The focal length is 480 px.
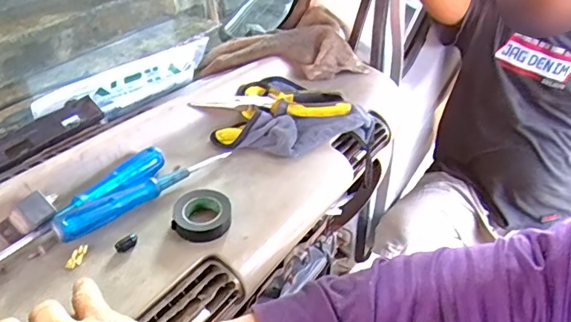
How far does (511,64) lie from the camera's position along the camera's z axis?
3.312 ft

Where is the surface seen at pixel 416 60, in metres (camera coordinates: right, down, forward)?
(0.258, -0.198, 0.945)

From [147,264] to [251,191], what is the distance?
0.13 metres

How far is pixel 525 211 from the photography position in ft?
4.00

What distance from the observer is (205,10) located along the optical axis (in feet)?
7.26

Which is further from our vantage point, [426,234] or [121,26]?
[121,26]

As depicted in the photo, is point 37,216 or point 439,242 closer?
point 37,216

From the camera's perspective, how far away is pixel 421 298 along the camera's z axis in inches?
11.42

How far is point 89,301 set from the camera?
1.096 feet

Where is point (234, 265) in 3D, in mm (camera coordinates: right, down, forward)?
(-48, 97, 449)

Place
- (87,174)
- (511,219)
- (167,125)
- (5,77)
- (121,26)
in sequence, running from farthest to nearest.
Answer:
(121,26) → (5,77) → (511,219) → (167,125) → (87,174)

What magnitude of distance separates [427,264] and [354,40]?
1.653 feet

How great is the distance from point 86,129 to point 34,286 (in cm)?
22.3

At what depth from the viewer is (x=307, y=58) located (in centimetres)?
65.9

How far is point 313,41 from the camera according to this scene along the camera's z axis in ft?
2.14

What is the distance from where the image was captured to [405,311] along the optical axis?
0.944 ft

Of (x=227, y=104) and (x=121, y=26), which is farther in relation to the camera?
(x=121, y=26)

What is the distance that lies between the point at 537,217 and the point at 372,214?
17.70 inches

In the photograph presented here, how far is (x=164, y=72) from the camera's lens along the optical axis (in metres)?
0.61

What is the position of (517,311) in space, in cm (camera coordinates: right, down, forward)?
(13.6, 8.8, 28.1)

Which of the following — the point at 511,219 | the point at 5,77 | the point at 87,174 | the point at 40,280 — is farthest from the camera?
the point at 5,77

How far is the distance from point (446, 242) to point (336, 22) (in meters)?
0.71

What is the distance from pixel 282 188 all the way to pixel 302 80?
20.3 cm
